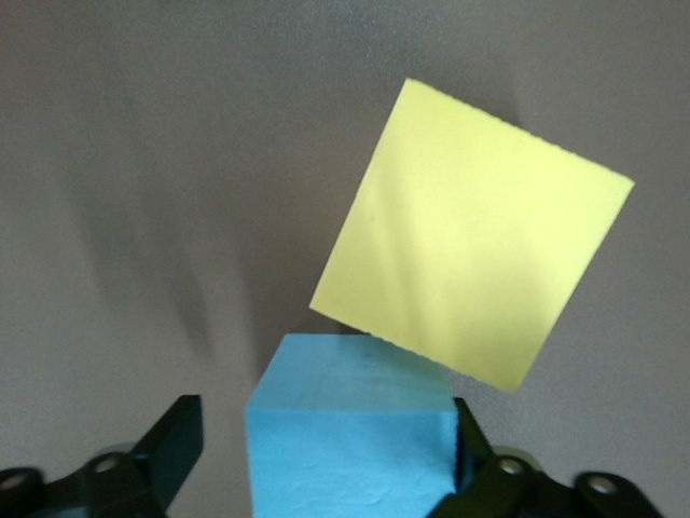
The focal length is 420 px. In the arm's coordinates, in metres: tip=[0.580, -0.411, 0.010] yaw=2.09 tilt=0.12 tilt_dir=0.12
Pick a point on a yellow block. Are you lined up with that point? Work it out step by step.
Yellow block: at (473, 233)
Going straight down, the gripper lands at: (322, 421)
Gap right in the picture ≈ 0.045 m
Gap up in the picture ≈ 0.079 m
Picture right, in the arm's axes = (cos(yaw), sin(yaw)) = (cos(2.09), sin(2.09)) = (-0.496, 0.868)
Picture up, in the arm's axes = (-sin(yaw), cos(yaw)) = (-0.868, -0.496)
Move = gap right × picture right + gap up × picture up = 0.045 × (-0.496, 0.868) + 0.079 × (-0.868, -0.496) = (-0.091, 0.000) m
Goal = tip + move = (0.580, -0.411) + (-0.091, 0.000) = (0.489, -0.411) m
Distance to move = √((-0.091)² + 0.000²) = 0.091 m
Lined up (within 0.02 m)? 0.091 ≥ 0.02, so no
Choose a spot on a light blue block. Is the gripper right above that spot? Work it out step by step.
Light blue block: at (350, 433)
Going straight down, the gripper lands at: (322, 421)
Gap right in the picture ≈ 0.013 m
Gap up in the picture ≈ 0.023 m (measured in the arm's xy plane; from this camera angle, the point appears below the landing spot)
Picture right, in the arm's axes = (cos(yaw), sin(yaw)) = (cos(2.09), sin(2.09)) = (-0.496, 0.868)
Picture up, in the arm's axes = (-sin(yaw), cos(yaw)) = (-0.868, -0.496)
Move = gap right × picture right + gap up × picture up = 0.013 × (-0.496, 0.868) + 0.023 × (-0.868, -0.496) = (-0.026, 0.000) m
Goal = tip + move = (0.580, -0.411) + (-0.026, 0.000) = (0.554, -0.411) m
Distance to move = √((-0.026)² + 0.000²) = 0.026 m
Lined up (within 0.02 m)? 0.026 ≥ 0.02, so no
